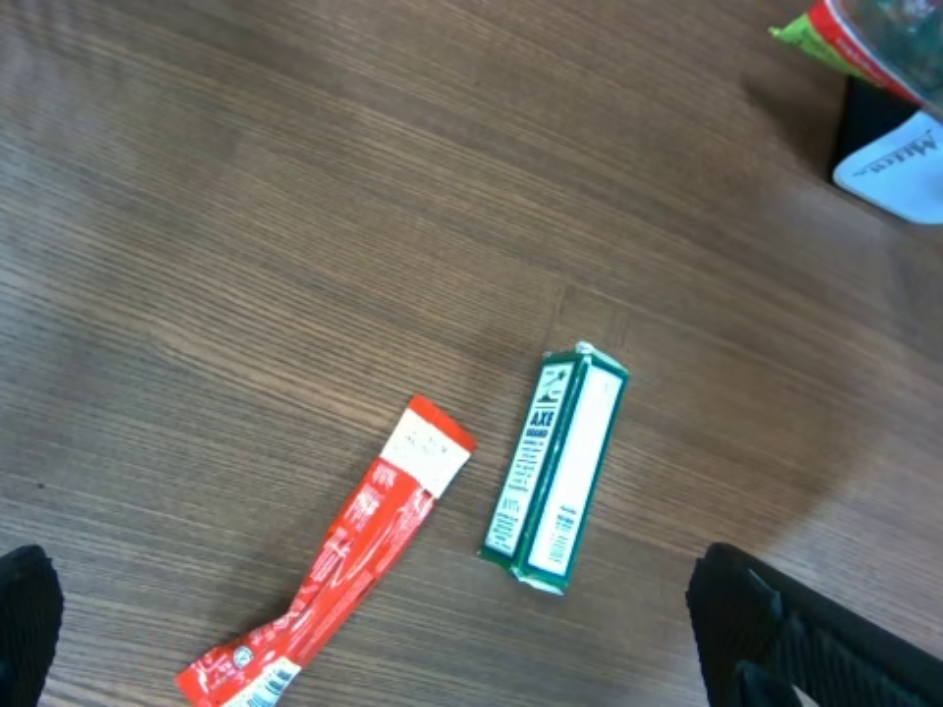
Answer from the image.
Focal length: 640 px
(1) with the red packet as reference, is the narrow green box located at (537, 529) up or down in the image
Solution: Up.
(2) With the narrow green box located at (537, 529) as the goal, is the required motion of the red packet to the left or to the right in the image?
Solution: Right.
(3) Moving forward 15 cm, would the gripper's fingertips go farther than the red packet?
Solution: Yes.
